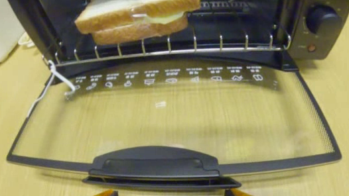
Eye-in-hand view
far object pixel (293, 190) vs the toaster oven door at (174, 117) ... toaster oven door at (174, 117)
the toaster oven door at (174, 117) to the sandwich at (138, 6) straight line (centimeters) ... 11.6
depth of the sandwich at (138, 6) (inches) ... 6.3
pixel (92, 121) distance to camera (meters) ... 0.202
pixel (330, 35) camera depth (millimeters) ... 165
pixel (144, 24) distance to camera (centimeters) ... 17.0
